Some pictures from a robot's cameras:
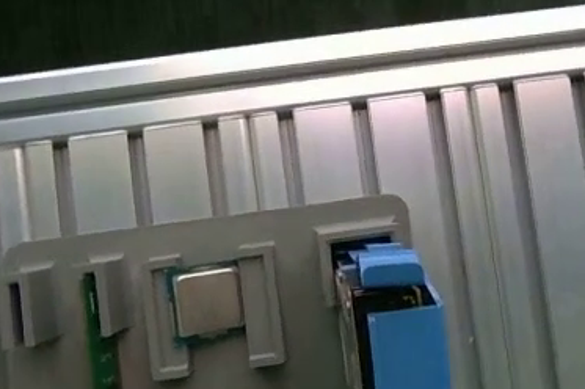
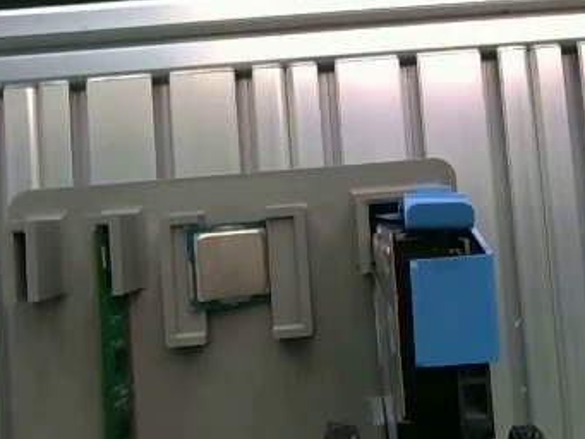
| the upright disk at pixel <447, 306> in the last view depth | 0.163 m |
